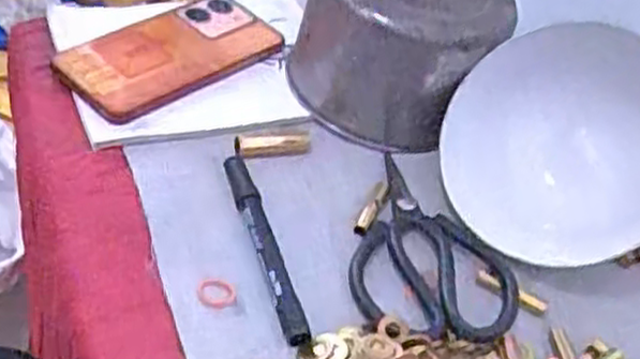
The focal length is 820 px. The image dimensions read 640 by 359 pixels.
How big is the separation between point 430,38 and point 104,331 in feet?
0.86

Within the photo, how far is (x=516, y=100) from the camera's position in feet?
1.68

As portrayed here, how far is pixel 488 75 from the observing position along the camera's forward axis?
516mm

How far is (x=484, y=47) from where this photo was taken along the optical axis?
520 mm

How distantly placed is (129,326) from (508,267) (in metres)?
0.22

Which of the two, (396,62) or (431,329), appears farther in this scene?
(396,62)

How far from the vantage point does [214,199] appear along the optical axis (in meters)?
0.48

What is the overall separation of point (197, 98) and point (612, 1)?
385mm

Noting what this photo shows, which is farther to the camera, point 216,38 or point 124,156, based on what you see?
point 216,38

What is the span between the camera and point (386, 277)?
0.47 m

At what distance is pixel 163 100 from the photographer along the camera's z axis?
525mm

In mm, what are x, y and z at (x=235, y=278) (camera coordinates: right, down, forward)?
(-47, 55, 451)

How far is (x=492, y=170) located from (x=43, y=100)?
288 mm

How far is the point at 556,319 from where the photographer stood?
1.551ft

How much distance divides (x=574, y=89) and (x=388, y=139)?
0.12m

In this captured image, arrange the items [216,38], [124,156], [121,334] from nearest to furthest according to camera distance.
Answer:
[121,334] < [124,156] < [216,38]

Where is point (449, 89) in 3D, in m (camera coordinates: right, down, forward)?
(0.081, -0.057, 0.527)

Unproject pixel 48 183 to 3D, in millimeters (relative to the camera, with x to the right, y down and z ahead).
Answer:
(-165, 2, 486)

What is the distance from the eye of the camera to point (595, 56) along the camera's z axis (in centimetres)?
49.7

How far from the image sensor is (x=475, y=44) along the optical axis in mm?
517

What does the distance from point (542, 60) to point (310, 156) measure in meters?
0.15

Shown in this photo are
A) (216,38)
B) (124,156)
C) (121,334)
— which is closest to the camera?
(121,334)

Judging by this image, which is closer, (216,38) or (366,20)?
(366,20)
